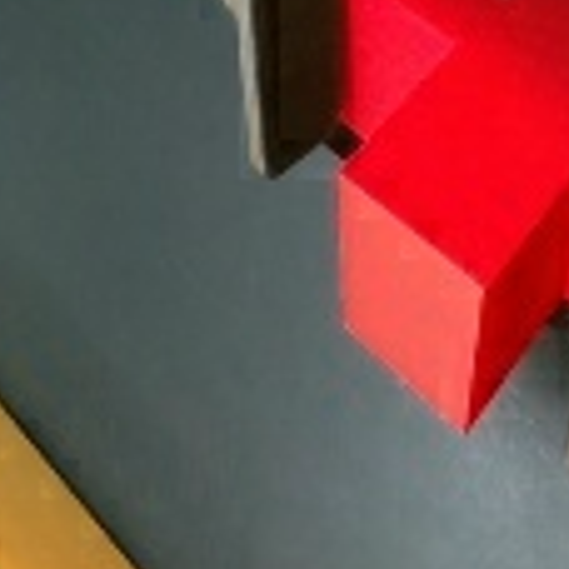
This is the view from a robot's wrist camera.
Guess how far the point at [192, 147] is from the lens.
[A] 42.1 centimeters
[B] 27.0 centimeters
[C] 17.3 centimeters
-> B
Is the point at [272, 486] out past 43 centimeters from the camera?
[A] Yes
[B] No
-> B
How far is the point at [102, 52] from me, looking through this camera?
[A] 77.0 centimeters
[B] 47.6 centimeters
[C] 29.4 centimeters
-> C
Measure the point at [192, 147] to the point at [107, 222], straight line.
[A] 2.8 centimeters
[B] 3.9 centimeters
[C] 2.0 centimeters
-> B
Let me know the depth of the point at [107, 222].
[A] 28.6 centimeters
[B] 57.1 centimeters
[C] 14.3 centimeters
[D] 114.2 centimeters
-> A
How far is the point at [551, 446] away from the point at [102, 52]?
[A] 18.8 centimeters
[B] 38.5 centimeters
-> A
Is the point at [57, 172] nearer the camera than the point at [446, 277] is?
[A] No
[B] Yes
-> A
